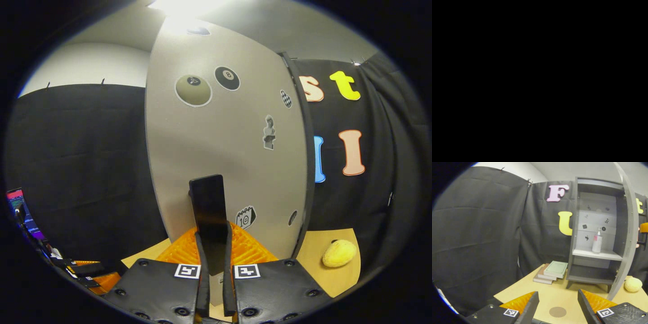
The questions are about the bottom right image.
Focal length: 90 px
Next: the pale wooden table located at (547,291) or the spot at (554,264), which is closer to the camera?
pale wooden table located at (547,291)

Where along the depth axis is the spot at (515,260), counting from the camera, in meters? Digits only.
1.173

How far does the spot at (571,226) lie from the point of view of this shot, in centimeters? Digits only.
97.8

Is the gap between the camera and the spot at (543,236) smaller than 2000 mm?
yes

